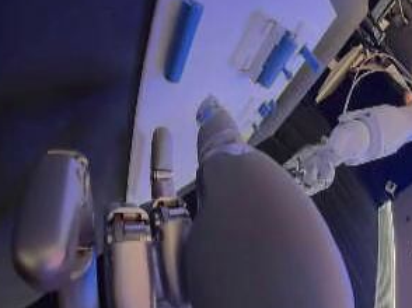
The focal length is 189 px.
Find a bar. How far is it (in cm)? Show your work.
Location: (182, 40)
Edge pixels: (170, 82), (193, 1)
Apparent size = √((193 − 170)² + (82 − 1)²) = 84 px
Real size ≈ 4.8 cm
Distance = focal length × real size ÷ apparent size = 189 × 4.8 ÷ 84 = 10.8 cm
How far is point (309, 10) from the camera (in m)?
0.195
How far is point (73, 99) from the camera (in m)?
0.103
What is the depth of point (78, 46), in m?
0.082
